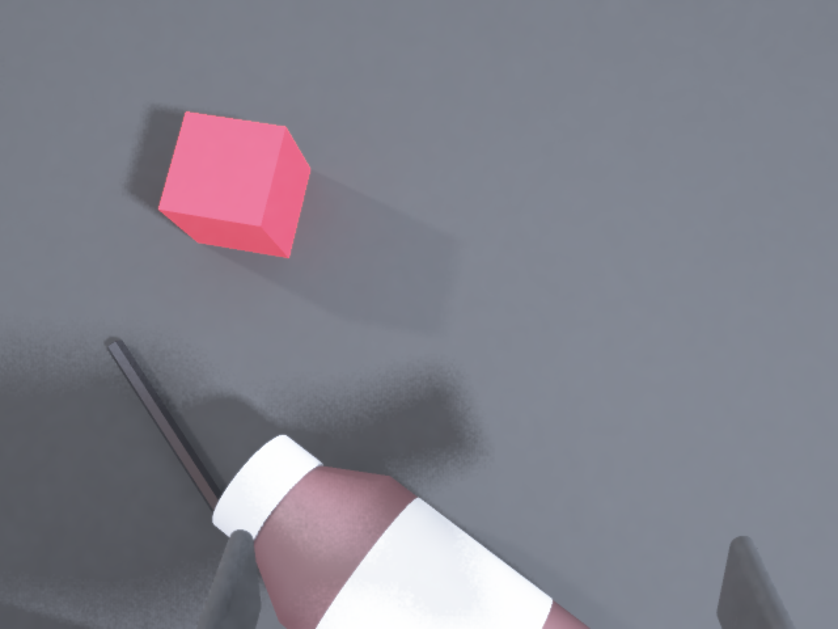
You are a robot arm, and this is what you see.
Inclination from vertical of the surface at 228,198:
90°
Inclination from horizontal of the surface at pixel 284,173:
90°
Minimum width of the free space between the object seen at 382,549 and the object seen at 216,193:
59 millimetres
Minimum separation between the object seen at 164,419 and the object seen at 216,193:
39 millimetres
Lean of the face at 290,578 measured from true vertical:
53°
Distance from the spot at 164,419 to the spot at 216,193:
71 millimetres
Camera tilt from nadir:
14°
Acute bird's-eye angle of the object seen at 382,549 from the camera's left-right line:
37°
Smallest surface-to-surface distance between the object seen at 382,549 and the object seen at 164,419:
10 millimetres
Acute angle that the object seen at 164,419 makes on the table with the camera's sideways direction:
54°
